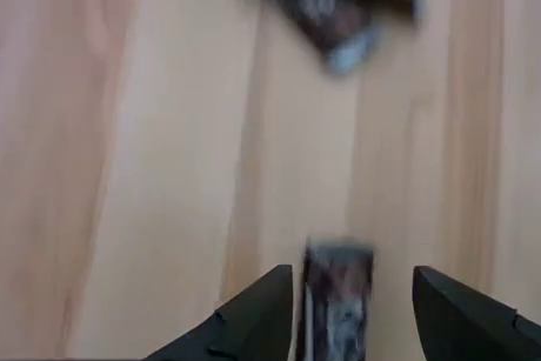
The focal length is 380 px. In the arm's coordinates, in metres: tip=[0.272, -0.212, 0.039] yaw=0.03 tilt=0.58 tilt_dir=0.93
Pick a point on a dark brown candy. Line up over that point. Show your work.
Dark brown candy: pixel (334, 329)
Going straight down, the gripper lands at: (313, 275)
Gap right in the picture ~ 0.006 m
Gap up in the picture ~ -0.019 m
Picture right, in the arm's axes = (cos(yaw), sin(yaw)) = (cos(0.03), sin(0.03)) = (1.000, 0.030)
Picture up, in the arm's axes = (-sin(yaw), cos(yaw)) = (-0.030, 1.000)
Move = gap right * picture right + gap up * picture up = 0.006 * (1.000, 0.030) + (-0.019) * (-0.030, 1.000) = (0.007, -0.019) m
Goal = tip + move = (0.272, -0.212) + (0.007, -0.019) = (0.279, -0.231) m
Distance to move = sqrt(0.007**2 + (-0.019)**2) = 0.02025 m
Lined up already (within 0.02 m)? 0.02025 >= 0.02, so no
